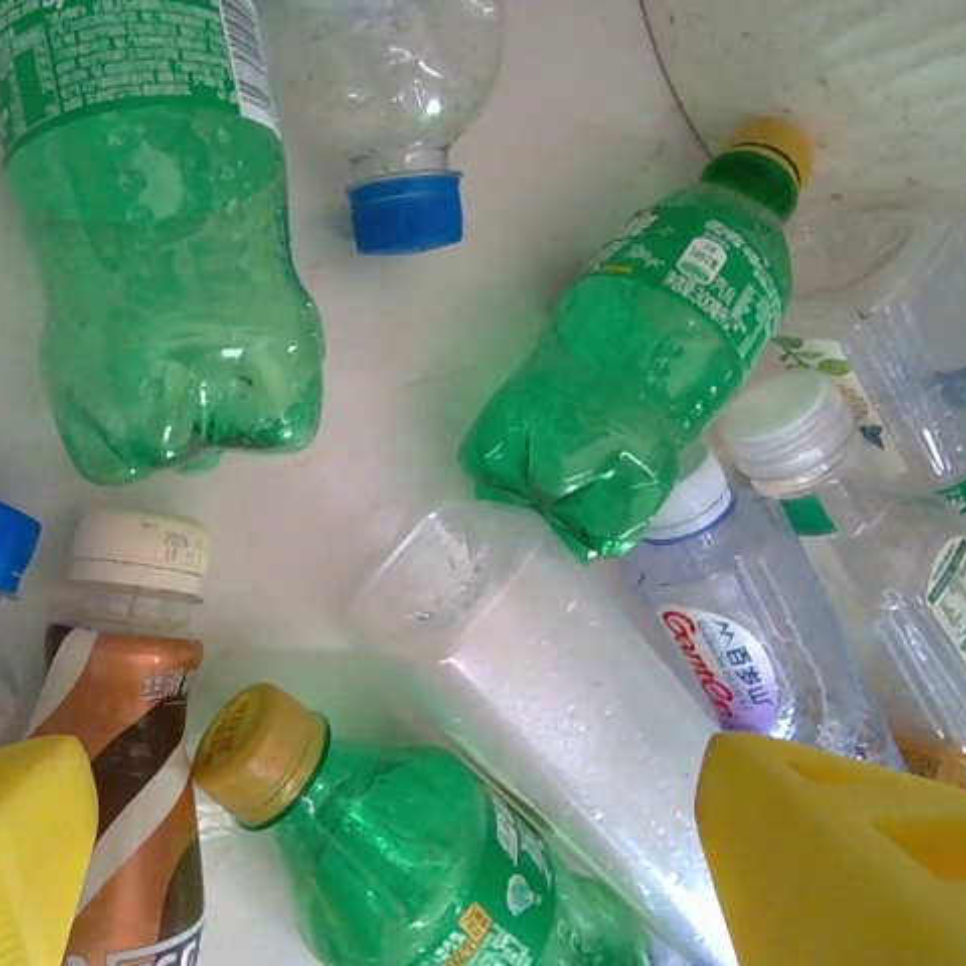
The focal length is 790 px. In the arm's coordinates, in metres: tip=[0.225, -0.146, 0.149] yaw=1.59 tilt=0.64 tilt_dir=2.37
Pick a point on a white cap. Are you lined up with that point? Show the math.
White cap: at (123, 548)
Where the gripper would land if lowered vertically: (183, 625)
Gap right in the picture ~ -0.014 m
Gap up in the picture ~ 0.018 m
Picture right, in the arm's axes = (cos(yaw), sin(yaw)) = (cos(1.59), sin(1.59)) = (-0.019, 1.000)
Picture up, in the arm's axes = (-sin(yaw), cos(yaw)) = (-1.000, -0.019)
Move = gap right * picture right + gap up * picture up = -0.014 * (-0.019, 1.000) + 0.018 * (-1.000, -0.019) = (-0.018, -0.014) m
Target = tip + move = (0.225, -0.146) + (-0.018, -0.014) = (0.207, -0.160) m
Length of the move = sqrt((-0.018)**2 + (-0.014)**2) = 0.023 m
Lined up (within 0.02 m)? 0.023 >= 0.02, so no
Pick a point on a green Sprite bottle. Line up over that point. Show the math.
Green Sprite bottle: at (659, 333)
Where the gripper would land if lowered vertically: (183, 625)
Gap right in the picture ~ 0.122 m
Gap up in the picture ~ 0.073 m
Picture right, in the arm's axes = (cos(yaw), sin(yaw)) = (cos(1.59), sin(1.59)) = (-0.019, 1.000)
Picture up, in the arm's axes = (-sin(yaw), cos(yaw)) = (-1.000, -0.019)
Move = gap right * picture right + gap up * picture up = 0.122 * (-0.019, 1.000) + 0.073 * (-1.000, -0.019) = (-0.075, 0.121) m
Target = tip + move = (0.225, -0.146) + (-0.075, 0.121) = (0.150, -0.025) m
Length of the move = sqrt((-0.075)**2 + 0.121**2) = 0.142 m
Lined up to begin with (within 0.02 m)? 0.142 >= 0.02, so no
